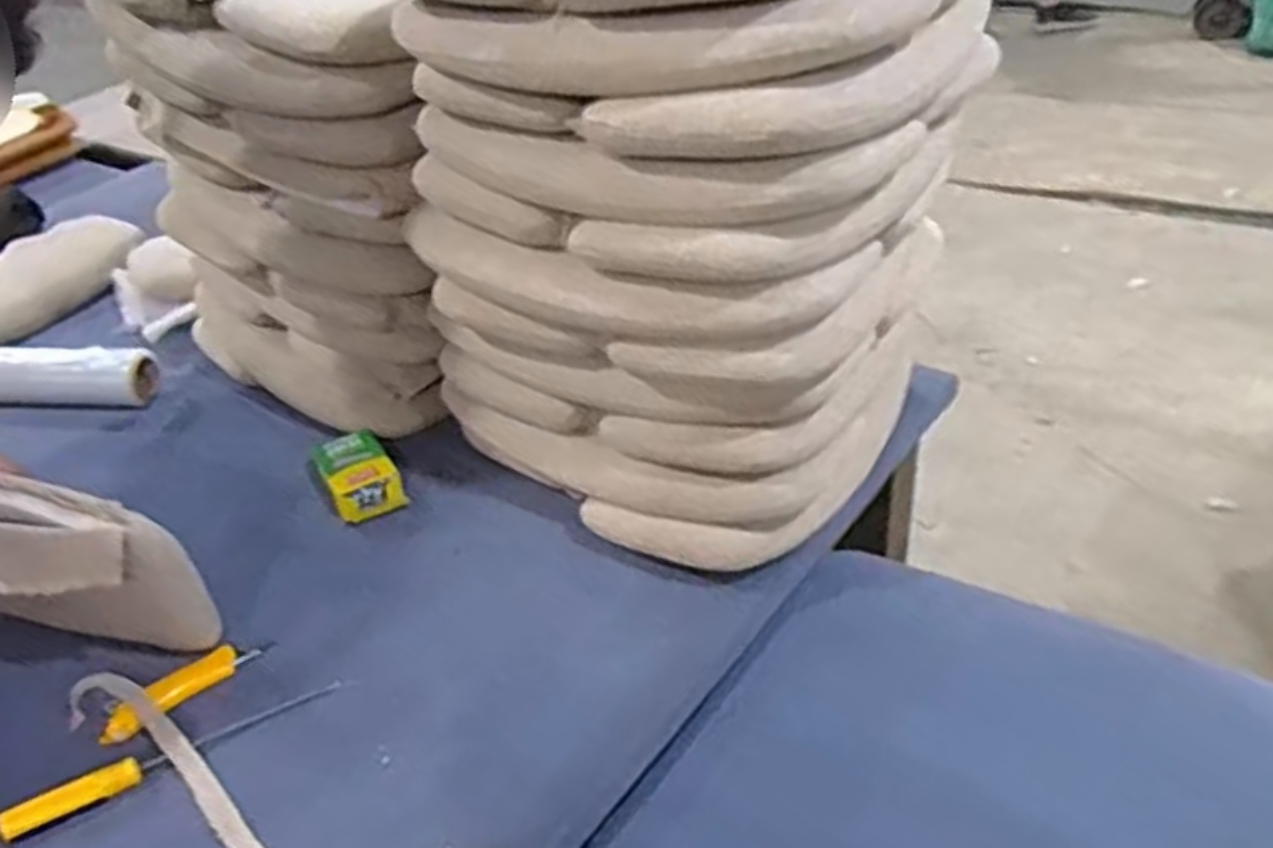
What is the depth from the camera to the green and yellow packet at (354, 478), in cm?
125.4
